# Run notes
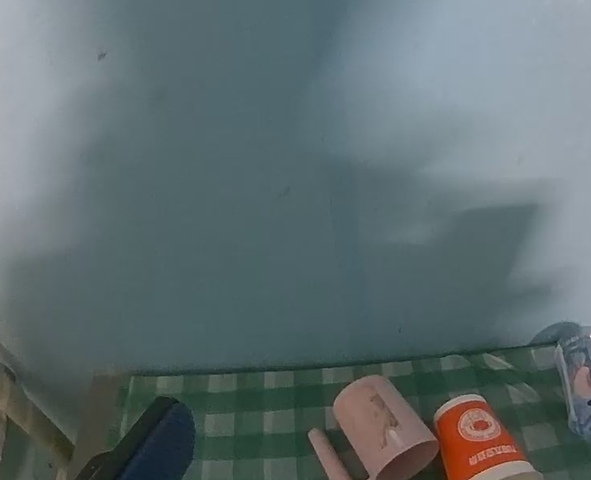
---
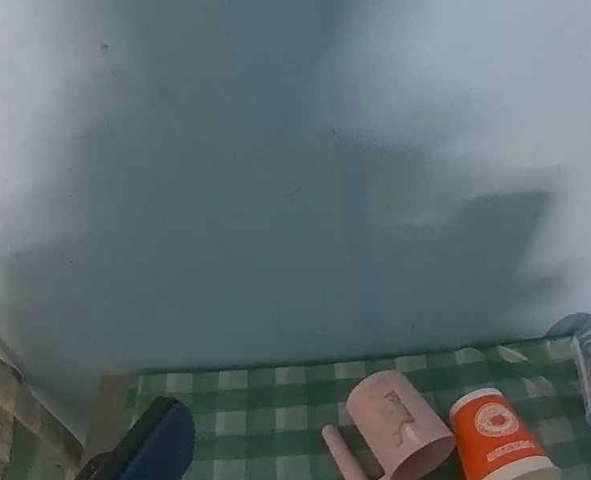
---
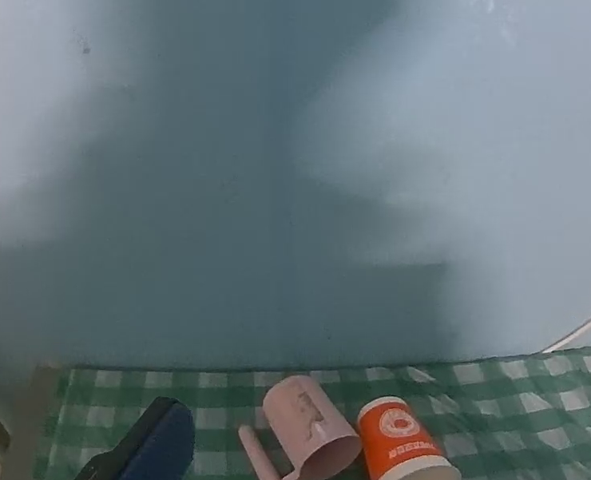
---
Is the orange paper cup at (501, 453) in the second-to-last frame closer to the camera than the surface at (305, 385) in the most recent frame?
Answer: yes
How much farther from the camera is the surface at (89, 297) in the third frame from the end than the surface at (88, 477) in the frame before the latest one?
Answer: 42.5 centimeters
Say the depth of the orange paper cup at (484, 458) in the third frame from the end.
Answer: around 36.6 centimeters
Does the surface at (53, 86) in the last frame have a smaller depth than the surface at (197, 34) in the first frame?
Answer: no
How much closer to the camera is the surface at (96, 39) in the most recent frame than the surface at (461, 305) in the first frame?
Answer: 12.5 centimeters
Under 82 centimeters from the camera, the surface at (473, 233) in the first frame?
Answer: yes
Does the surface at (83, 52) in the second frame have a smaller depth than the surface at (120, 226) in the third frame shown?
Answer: yes
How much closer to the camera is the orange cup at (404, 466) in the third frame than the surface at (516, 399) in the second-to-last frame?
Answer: 7.0 centimeters
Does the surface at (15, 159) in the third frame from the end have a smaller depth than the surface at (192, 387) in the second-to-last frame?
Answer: yes
